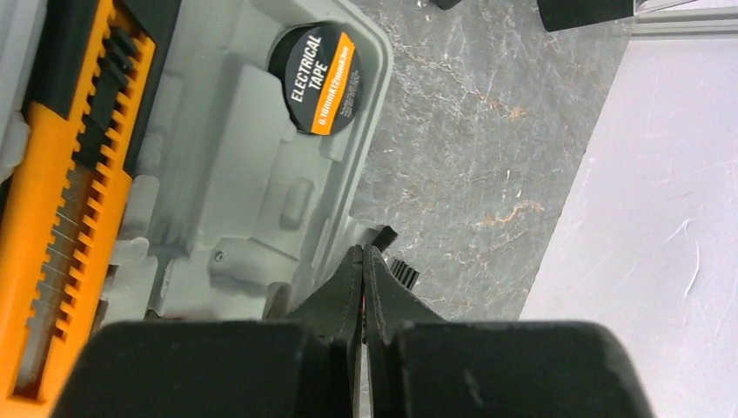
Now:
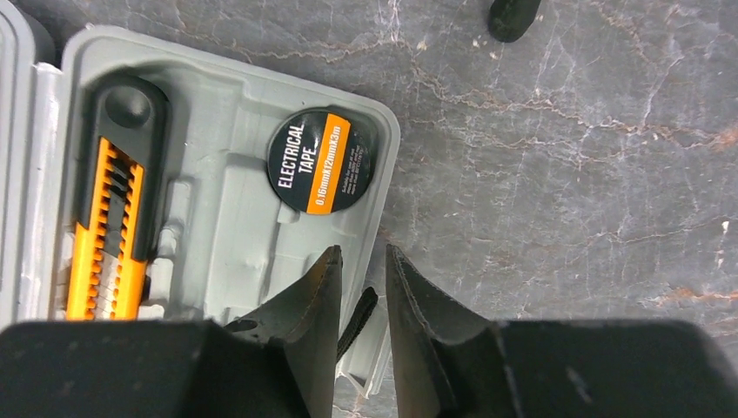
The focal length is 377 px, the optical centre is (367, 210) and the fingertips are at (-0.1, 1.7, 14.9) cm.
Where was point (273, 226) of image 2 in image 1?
[278, 144]
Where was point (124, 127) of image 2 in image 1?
out of view
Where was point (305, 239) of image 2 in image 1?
[297, 161]
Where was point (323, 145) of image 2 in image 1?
[333, 63]
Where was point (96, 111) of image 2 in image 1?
out of view
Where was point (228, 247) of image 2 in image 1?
[232, 165]
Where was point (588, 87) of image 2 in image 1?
[468, 61]
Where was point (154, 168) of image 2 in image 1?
[166, 49]
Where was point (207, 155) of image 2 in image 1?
[201, 49]
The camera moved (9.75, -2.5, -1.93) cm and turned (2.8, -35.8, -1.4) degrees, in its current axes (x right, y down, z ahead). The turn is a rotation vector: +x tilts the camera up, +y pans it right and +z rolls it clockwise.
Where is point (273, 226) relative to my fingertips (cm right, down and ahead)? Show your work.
In image 1: (278, 144)
Lens distortion: small
Without the rotation = (278, 144) rotated by (-2.8, 35.8, 1.4) degrees = (525, 161)
Shift in x = 525 − 273 = 252 px
Pixels from centre = 525 − 367 = 158 px
Depth = (focal length × move right − pixels from centre × move ahead) ÷ shift = (377 × 9.75 − 158 × (-1.93)) ÷ 252 = (3675.75 − (-304.94)) ÷ 252 = 3980.69 ÷ 252 = 15.8 cm
Right of the camera = (x − centre x) × depth ÷ focal length = (273 − 367) × 15.8 ÷ 377 = -3.9 cm
Down from the camera = (y − centre y) × depth ÷ focal length = (226 − 210) × 15.8 ÷ 377 = 0.7 cm
Offset = (right, down, depth) − fingertips = (-3.9, 0.7, 15.8) − (-0.1, 1.7, 14.9) = (-3.8, -1.0, 0.9) cm
Between the fingers? maybe
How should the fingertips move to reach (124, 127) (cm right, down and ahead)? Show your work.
In image 1: out of view, so can't triangulate
Depth by eye ≈ 13.3 cm
Right of the camera = (x − centre x) × depth ÷ focal length = (124 − 367) × 13.3 ÷ 377 = -8.6 cm
Down from the camera = (y − centre y) × depth ÷ focal length = (127 − 210) × 13.3 ÷ 377 = -2.9 cm
Offset = (right, down, depth) − fingertips = (-8.6, -2.9, 13.3) − (-0.1, 1.7, 14.9) = (-8.5, -4.6, -1.6) cm
Between the fingers? no
